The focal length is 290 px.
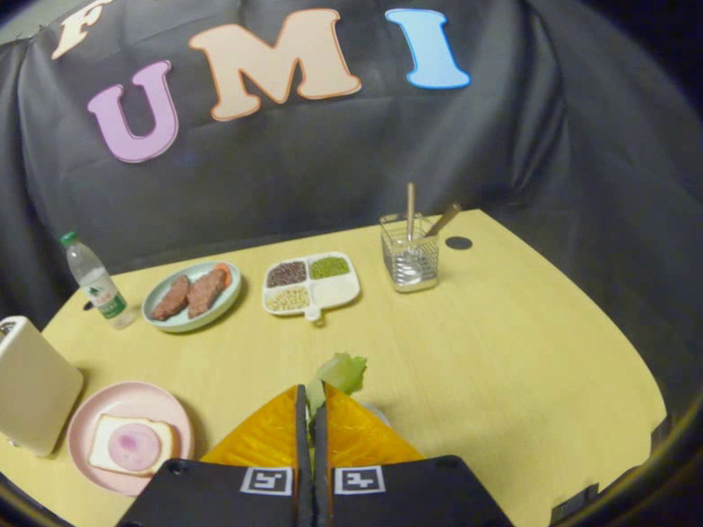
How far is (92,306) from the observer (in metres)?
0.545

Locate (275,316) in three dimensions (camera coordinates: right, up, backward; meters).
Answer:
(-0.122, -0.100, -0.461)

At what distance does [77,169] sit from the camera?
566 mm

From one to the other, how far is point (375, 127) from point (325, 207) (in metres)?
0.278

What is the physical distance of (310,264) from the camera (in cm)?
56.7

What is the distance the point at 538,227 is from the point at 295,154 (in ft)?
2.423

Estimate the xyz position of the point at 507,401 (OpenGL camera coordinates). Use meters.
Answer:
(0.181, -0.173, -0.263)

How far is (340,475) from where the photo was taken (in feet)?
0.202

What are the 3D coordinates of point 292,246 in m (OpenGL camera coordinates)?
(-0.142, 0.047, -0.704)

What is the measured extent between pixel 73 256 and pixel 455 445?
661 millimetres

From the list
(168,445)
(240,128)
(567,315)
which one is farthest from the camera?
(240,128)

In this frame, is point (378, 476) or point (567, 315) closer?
point (378, 476)

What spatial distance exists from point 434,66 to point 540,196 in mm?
505

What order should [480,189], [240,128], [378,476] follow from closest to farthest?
[378,476] → [240,128] → [480,189]

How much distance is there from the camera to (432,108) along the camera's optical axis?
25.13 inches

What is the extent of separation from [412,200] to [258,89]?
49.0 cm

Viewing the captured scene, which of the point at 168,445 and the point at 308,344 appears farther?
the point at 308,344

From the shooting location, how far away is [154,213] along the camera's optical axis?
706 millimetres

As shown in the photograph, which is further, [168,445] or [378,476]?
[168,445]

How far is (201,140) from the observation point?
2.064ft

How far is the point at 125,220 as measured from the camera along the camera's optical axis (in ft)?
2.269

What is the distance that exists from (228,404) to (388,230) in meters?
0.404

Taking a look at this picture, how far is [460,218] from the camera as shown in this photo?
74.5cm
